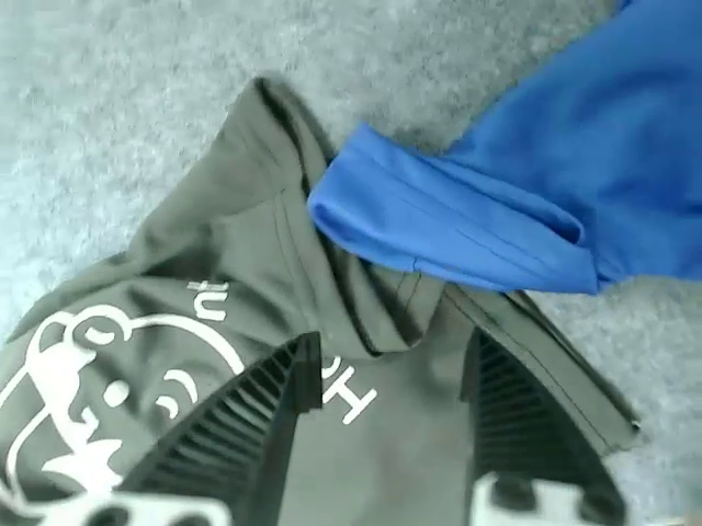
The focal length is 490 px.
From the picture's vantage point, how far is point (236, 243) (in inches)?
9.10

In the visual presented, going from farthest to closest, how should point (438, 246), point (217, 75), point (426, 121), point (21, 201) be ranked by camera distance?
point (21, 201) → point (217, 75) → point (426, 121) → point (438, 246)

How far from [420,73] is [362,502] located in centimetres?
19.2

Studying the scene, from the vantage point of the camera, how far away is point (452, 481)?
9.04 inches

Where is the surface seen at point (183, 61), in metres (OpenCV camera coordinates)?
(-0.080, -0.098, 0.240)

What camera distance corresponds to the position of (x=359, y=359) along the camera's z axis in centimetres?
21.4

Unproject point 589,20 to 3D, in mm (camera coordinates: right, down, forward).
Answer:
(92, -94, 191)

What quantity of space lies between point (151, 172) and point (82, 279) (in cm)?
6.4

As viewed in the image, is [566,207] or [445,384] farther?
[445,384]

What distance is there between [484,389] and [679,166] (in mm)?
139

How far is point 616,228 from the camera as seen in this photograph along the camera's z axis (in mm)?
189

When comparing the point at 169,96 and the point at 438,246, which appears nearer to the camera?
the point at 438,246

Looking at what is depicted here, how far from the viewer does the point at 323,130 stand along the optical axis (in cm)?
22.6

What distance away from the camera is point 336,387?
8.45 inches

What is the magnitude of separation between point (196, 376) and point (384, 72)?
0.16 meters

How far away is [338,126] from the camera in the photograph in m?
0.22

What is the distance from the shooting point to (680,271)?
7.38 inches

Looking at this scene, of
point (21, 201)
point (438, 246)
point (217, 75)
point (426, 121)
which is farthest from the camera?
point (21, 201)

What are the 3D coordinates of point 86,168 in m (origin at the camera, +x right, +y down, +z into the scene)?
(-0.141, -0.051, 0.265)

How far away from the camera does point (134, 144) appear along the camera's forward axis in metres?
0.26

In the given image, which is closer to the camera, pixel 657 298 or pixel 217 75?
pixel 657 298

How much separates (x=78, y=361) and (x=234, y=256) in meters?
0.08

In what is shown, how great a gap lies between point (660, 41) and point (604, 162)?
1.81 inches
